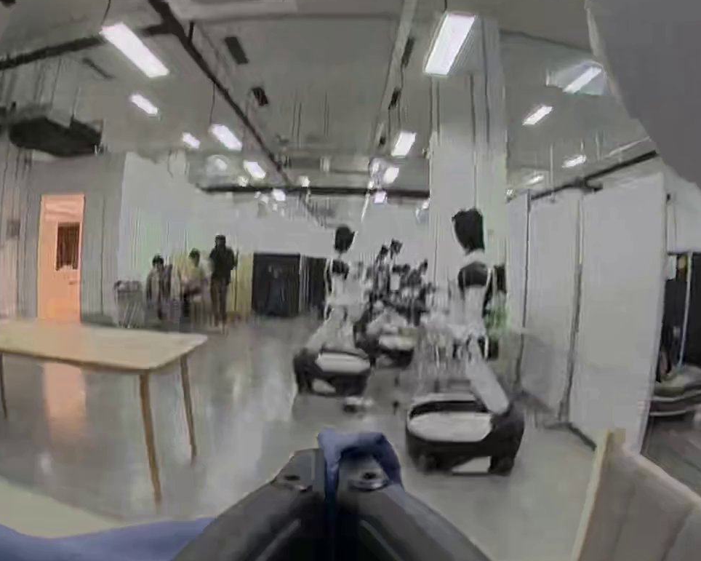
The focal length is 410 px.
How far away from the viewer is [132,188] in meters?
6.558

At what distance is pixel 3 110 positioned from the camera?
5.074 meters

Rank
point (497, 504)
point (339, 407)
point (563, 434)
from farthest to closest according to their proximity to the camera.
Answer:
point (339, 407) → point (563, 434) → point (497, 504)

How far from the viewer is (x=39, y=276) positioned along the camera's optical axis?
6.300 m

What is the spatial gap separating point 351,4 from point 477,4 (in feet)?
6.081

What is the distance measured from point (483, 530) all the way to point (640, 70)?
1.932 meters

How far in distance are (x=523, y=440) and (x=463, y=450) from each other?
2.656ft

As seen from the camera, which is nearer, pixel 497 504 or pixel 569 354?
pixel 497 504

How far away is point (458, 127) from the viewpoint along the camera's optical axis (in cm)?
562.7

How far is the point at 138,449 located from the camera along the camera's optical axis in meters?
2.364

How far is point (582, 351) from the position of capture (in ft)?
9.009

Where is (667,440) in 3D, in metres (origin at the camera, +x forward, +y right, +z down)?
(2.363, 2.405, 1.195)

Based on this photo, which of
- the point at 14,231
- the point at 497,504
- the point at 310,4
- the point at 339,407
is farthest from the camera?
the point at 14,231

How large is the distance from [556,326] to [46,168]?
27.812 ft

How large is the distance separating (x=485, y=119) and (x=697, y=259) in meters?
3.554

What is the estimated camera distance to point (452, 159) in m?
5.673

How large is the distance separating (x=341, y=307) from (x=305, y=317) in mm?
4021

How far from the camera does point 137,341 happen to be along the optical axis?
2.124 m

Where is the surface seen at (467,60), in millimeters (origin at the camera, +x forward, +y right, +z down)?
(5526, 1785, -3311)

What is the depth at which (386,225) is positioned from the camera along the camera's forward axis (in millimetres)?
7839

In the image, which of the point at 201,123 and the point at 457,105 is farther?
the point at 201,123

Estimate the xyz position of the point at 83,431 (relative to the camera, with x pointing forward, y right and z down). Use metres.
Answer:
(2.457, -1.935, 1.099)

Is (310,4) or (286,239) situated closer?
(310,4)
